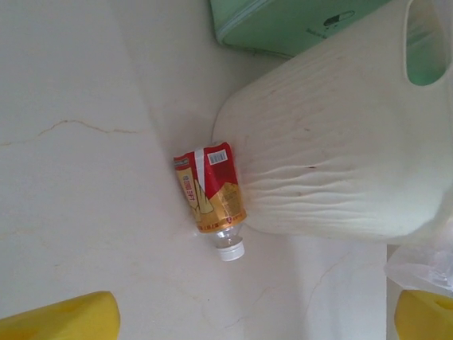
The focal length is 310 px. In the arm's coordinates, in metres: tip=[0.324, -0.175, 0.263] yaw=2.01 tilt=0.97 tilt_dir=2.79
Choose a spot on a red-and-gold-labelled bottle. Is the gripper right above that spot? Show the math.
Red-and-gold-labelled bottle: pixel (211, 196)
Going straight down, the gripper lands at: (47, 268)
Offset right in the picture: about 0.131 m
Offset up in the picture: about 0.069 m
Picture right, in the arm's axes = (cos(yaw), sin(yaw)) = (cos(2.01), sin(2.01)) = (-0.425, 0.905)
Picture up, in the arm's axes = (-sin(yaw), cos(yaw)) = (-0.905, -0.425)
Move = offset right * picture right + offset up * picture up = 0.131 * (-0.425, 0.905) + 0.069 * (-0.905, -0.425) = (-0.118, 0.089) m
Target = tip + move = (0.324, -0.175) + (-0.118, 0.089) = (0.206, -0.086) m
Length of the move = sqrt((-0.118)^2 + 0.089^2) = 0.148 m
Lined up (within 0.02 m)? 0.148 >= 0.02, so no
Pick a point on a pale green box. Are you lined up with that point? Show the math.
Pale green box: pixel (290, 24)
Going straight down, the gripper lands at: (47, 268)
Offset right in the picture: about 0.212 m
Offset up in the picture: about 0.288 m
Picture right, in the arm's axes = (cos(yaw), sin(yaw)) = (cos(2.01), sin(2.01)) = (-0.425, 0.905)
Picture up, in the arm's axes = (-sin(yaw), cos(yaw)) = (-0.905, -0.425)
Move = offset right * picture right + offset up * picture up = 0.212 * (-0.425, 0.905) + 0.288 * (-0.905, -0.425) = (-0.351, 0.069) m
Target = tip + move = (0.324, -0.175) + (-0.351, 0.069) = (-0.027, -0.106) m
Length of the move = sqrt((-0.351)^2 + 0.069^2) = 0.358 m
Lined up (within 0.02 m)? 0.358 >= 0.02, so no
